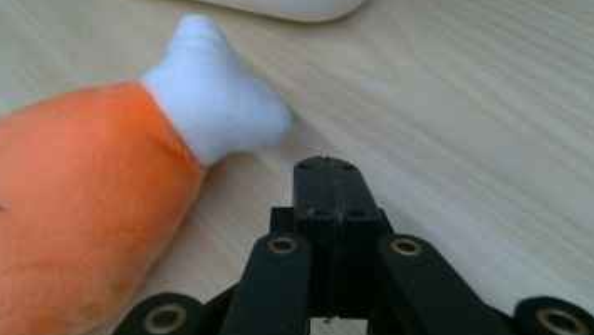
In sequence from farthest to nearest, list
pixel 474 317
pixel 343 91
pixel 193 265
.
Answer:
pixel 343 91 → pixel 193 265 → pixel 474 317

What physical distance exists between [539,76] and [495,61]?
0.02 m

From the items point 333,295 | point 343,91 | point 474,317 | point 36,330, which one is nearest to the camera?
point 474,317

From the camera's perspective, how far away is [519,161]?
0.474ft

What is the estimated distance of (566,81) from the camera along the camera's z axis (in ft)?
0.52

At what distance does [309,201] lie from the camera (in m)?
0.08

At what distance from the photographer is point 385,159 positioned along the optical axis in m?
0.15

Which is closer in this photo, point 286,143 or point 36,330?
point 36,330

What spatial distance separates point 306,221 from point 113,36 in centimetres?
15.6

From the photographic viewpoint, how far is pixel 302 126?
0.503 ft

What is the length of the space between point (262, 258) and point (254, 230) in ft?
0.24

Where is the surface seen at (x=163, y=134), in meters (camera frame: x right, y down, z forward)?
(-0.040, -0.010, 0.109)

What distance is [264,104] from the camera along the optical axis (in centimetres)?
12.1

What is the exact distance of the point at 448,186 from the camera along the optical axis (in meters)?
0.14

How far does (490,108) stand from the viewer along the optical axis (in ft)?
0.51

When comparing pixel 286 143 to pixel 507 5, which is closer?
pixel 286 143

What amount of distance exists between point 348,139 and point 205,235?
68mm

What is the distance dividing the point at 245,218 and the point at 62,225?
61 mm

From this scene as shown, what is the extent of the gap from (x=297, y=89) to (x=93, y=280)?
0.348 ft

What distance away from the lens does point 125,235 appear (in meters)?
0.11

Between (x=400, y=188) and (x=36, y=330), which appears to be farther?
(x=400, y=188)

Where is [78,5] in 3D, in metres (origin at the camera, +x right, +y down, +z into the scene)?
(-0.115, -0.085, 0.185)

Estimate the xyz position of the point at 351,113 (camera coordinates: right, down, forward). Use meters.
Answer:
(0.023, -0.023, 0.155)
